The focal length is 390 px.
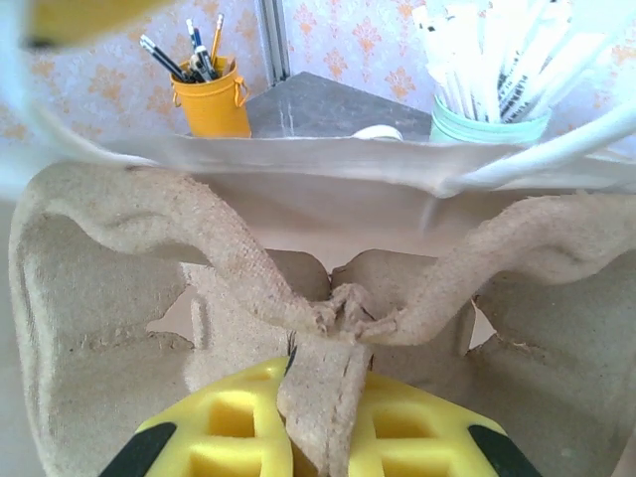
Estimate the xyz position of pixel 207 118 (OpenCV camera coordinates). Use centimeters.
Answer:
(-16.5, -16.7, 55.6)

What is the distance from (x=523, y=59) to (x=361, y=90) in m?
0.400

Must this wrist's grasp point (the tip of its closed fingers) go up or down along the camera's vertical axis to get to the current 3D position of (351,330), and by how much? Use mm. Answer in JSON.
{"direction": "up", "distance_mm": 20}

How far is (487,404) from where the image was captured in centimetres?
11.0

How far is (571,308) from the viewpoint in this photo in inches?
3.75

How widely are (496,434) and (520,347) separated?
0.054 meters

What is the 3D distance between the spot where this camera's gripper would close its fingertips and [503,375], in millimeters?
53

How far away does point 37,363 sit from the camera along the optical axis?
0.101 metres

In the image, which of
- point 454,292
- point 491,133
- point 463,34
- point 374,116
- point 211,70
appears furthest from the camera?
point 374,116

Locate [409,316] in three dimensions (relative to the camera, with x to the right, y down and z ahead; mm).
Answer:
(14, 13, 62)

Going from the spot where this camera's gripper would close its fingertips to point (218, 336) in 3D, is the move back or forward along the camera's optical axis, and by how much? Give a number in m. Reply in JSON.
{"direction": "forward", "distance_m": 0.021}

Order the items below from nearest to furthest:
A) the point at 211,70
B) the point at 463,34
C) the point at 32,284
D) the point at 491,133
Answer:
the point at 32,284 < the point at 463,34 < the point at 491,133 < the point at 211,70

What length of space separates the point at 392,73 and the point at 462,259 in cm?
65.8

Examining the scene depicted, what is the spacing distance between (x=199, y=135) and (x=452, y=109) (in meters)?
0.388

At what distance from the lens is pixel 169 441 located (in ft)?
0.189

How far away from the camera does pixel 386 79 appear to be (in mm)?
666

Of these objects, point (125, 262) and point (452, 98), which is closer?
point (125, 262)

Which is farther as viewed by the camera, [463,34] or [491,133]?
[491,133]

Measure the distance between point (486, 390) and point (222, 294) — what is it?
80 millimetres

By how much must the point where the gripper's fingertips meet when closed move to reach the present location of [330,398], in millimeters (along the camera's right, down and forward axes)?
(1, -10, -34)

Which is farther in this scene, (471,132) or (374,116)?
(374,116)

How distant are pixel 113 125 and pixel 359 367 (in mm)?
697

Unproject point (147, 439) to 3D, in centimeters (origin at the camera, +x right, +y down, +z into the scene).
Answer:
(-2.7, 3.1, 5.9)

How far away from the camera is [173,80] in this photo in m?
0.533

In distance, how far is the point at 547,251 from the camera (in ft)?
0.223

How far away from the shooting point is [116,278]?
0.105m

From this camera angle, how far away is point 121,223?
7.4 cm
